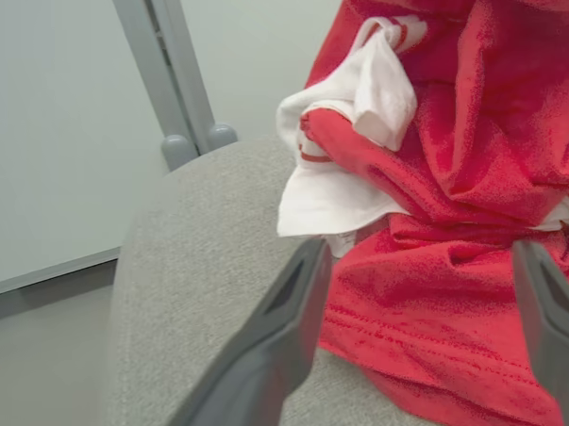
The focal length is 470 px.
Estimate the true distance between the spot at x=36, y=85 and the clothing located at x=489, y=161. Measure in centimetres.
Roughly 64.5 cm
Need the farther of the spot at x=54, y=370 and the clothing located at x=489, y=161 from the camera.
The spot at x=54, y=370
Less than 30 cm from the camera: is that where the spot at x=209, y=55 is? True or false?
False
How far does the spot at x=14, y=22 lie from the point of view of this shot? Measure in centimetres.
Roughly 62.3 cm
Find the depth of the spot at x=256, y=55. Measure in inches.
Roughly 27.2 in
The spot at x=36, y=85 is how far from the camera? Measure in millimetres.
Roughly 663 mm
